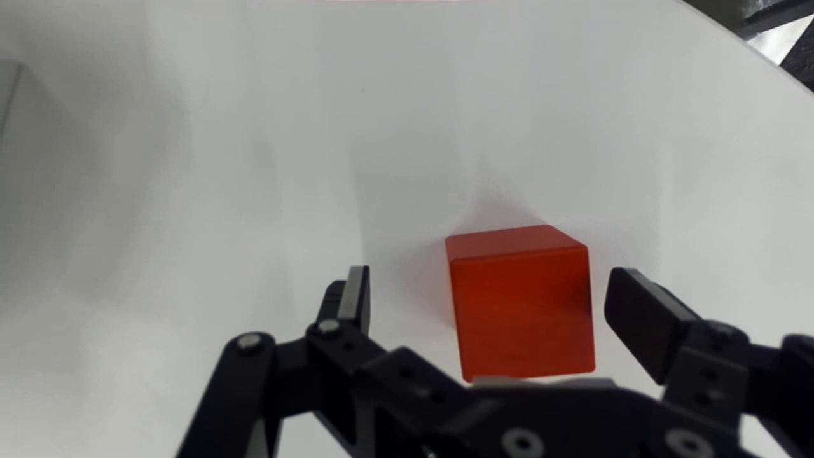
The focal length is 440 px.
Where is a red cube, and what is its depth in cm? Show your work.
Pixel: (524, 315)
Endpoints: (453, 308), (591, 296)
Size in the image = sqrt((591 - 453)**2 + (308 - 296)**2) = 139 px
Real size ~ 5.0 cm
Depth = focal length * real size / size in the image = 440 * 5.0 / 139 = 15.8 cm
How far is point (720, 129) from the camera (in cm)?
19.1
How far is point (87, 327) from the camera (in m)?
0.229
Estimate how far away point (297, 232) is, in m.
0.212
